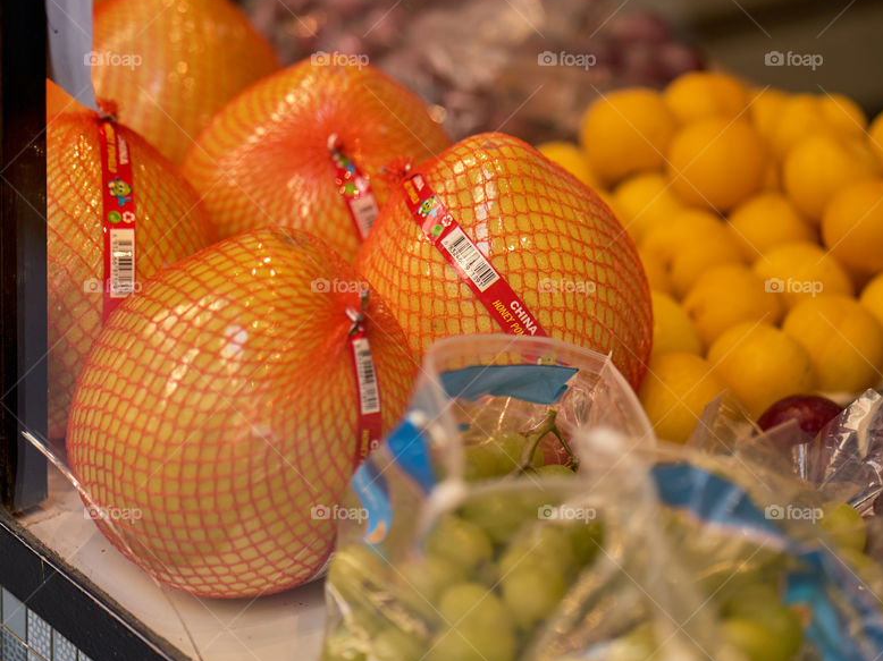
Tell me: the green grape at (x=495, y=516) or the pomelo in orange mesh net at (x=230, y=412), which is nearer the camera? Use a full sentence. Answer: In this photo, of the green grape at (x=495, y=516) and the pomelo in orange mesh net at (x=230, y=412), the one closer to the camera is the green grape.
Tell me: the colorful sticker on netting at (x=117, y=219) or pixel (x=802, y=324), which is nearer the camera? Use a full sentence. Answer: In this photo, of the colorful sticker on netting at (x=117, y=219) and pixel (x=802, y=324), the one closer to the camera is the colorful sticker on netting at (x=117, y=219).
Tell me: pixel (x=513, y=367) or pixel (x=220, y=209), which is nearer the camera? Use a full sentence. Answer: In this photo, of pixel (x=513, y=367) and pixel (x=220, y=209), the one closer to the camera is pixel (x=513, y=367).
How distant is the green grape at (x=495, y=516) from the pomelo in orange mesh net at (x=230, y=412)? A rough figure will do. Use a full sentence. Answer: Measured in 3D, the distance from the pomelo in orange mesh net at (x=230, y=412) to the green grape at (x=495, y=516) is 14 centimeters.
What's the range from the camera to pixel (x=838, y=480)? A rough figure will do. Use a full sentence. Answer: Seen from the camera, pixel (x=838, y=480) lies at a depth of 67 centimeters.
